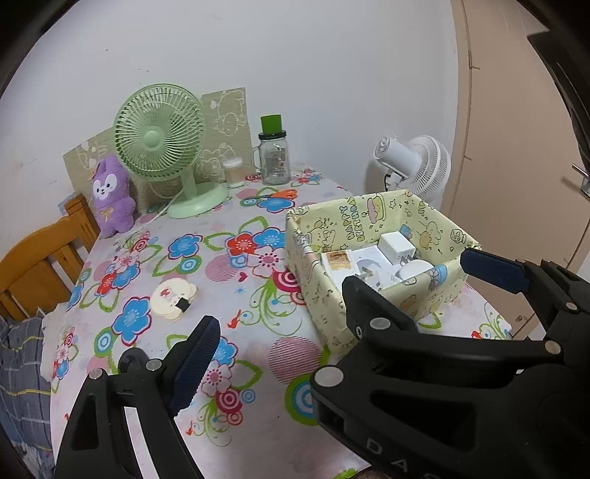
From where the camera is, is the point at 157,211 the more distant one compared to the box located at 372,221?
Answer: Yep
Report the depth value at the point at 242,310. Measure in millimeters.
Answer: About 283 mm from the camera.
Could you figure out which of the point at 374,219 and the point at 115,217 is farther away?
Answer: The point at 115,217 is further away.
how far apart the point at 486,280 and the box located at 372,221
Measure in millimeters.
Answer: Approximately 213 mm.
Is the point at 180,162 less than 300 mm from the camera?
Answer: Nope
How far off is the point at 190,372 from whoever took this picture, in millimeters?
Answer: 77 mm.
